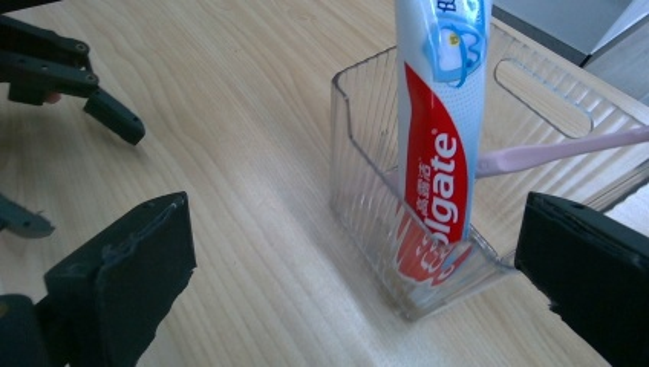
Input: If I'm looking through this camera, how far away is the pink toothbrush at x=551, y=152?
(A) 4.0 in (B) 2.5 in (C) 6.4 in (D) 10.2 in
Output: C
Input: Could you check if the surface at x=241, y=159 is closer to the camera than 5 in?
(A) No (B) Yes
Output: A
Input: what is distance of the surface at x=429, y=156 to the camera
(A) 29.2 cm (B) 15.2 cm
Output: B
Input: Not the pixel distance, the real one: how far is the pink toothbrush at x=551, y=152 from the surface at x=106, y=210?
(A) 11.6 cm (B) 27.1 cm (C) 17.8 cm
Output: B
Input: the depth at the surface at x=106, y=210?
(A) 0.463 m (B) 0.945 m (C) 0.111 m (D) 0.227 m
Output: D
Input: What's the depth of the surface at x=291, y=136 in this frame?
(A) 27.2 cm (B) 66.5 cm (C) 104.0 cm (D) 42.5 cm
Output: A
